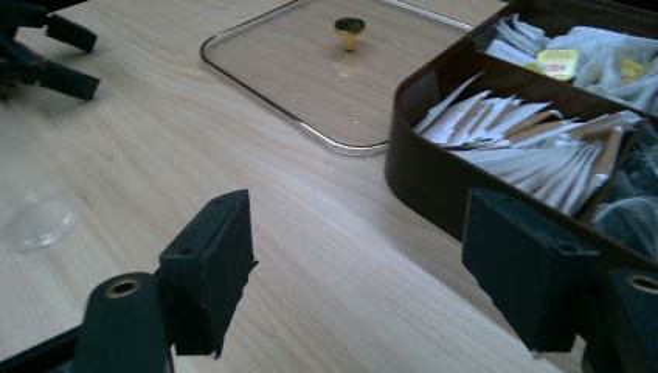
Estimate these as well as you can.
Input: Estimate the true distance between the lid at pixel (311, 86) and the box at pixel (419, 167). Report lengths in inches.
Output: I'd say 6.5 in.
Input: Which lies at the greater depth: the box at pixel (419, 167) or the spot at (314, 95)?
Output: The spot at (314, 95) is further away.
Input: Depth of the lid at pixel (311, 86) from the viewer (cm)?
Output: Looks like 32.4 cm.
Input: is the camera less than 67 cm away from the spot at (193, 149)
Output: yes
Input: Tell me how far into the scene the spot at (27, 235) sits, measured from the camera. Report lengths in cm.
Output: The spot at (27, 235) sits about 22.4 cm away.
